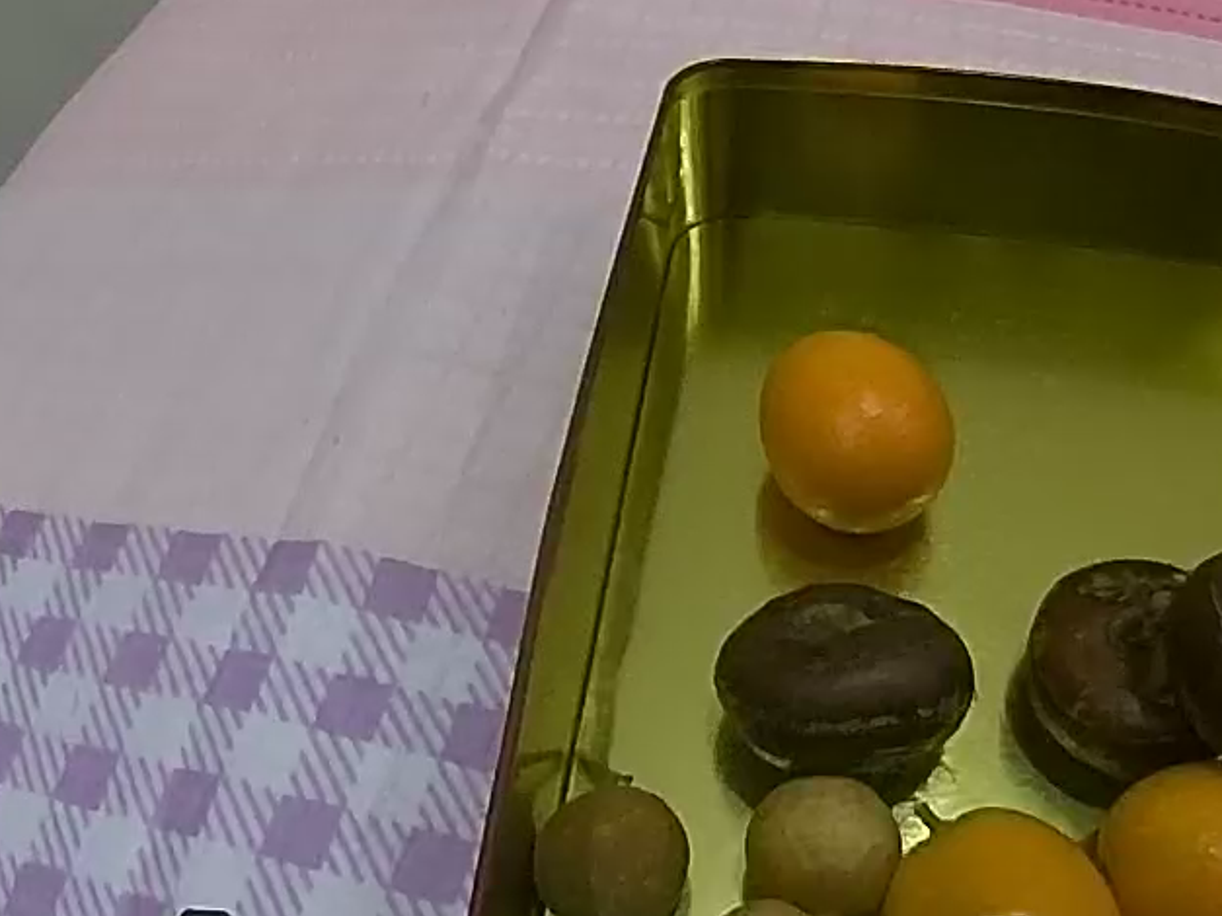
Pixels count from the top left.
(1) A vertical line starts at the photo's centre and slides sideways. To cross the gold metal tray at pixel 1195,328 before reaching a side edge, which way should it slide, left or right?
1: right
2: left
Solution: 1
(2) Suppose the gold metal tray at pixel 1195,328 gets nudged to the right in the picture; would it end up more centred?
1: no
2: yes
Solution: 1
